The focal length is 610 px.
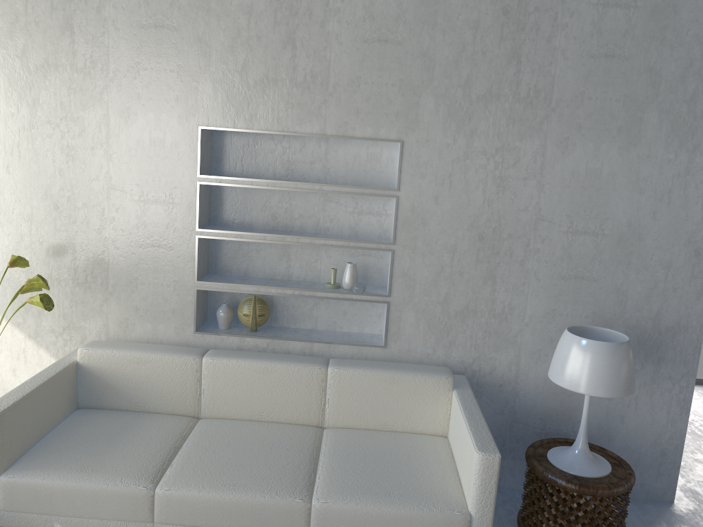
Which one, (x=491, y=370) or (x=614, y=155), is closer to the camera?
(x=614, y=155)

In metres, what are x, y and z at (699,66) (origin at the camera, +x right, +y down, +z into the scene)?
(1.53, -0.87, 2.68)

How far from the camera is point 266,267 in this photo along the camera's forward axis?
3.11 meters

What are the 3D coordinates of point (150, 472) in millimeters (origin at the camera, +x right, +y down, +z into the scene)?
(-750, 781, 2273)

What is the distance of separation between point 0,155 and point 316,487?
209cm

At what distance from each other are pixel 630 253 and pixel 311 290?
4.92 feet

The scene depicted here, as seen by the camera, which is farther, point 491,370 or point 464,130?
point 491,370

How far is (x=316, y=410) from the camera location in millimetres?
2756

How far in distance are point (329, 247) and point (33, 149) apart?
145cm

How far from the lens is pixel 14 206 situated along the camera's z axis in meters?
2.87

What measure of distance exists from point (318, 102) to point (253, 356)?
119 centimetres

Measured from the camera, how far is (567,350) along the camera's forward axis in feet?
8.23

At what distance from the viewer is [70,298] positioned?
2945 millimetres

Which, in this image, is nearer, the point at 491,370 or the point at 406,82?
the point at 406,82

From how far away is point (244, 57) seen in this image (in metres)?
2.73

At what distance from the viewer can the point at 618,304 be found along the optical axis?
2.87m

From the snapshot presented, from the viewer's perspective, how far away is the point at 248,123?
2.78 m

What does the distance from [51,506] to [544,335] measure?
2.19 meters

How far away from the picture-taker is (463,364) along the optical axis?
294cm

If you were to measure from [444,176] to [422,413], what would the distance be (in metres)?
1.08

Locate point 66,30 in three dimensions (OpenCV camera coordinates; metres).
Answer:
(-1.28, -1.04, 2.73)
